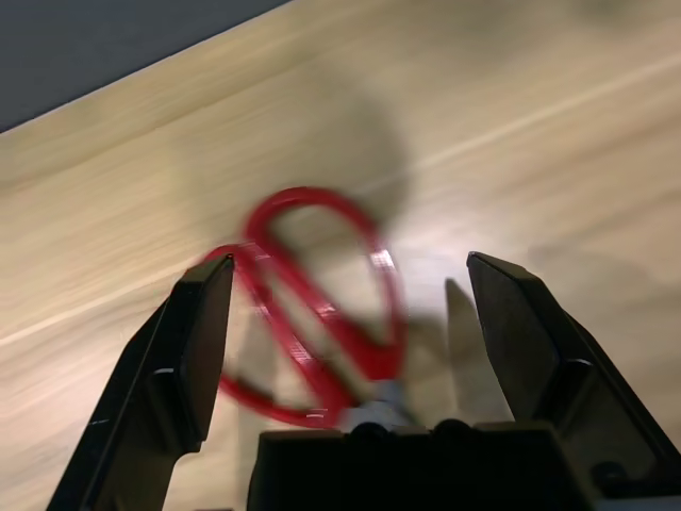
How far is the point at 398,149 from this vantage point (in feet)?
0.556

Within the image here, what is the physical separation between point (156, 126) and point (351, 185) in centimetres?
9.9

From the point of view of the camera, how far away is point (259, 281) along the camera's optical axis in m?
0.176

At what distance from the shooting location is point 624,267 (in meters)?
0.145

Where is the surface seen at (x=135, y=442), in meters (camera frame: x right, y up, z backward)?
(-0.037, -0.033, -0.074)

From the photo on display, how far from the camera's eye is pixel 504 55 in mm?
163

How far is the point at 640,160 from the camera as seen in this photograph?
0.149 metres

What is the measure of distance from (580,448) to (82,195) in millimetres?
218

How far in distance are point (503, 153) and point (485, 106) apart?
0.067ft

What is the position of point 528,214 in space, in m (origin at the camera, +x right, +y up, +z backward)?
(0.070, 0.016, -0.155)

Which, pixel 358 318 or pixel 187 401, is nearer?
pixel 187 401

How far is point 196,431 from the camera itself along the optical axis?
0.091m

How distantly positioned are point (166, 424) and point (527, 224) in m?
0.134

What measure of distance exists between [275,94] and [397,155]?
0.205 ft

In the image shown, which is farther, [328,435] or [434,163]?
[434,163]

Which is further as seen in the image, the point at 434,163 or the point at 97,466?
the point at 434,163

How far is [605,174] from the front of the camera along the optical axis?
0.496 ft

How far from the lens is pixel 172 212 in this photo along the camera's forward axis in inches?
7.36

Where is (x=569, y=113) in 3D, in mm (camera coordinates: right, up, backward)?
(86, 55, -157)

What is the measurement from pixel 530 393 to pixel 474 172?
0.093 m

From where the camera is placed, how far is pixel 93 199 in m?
0.198
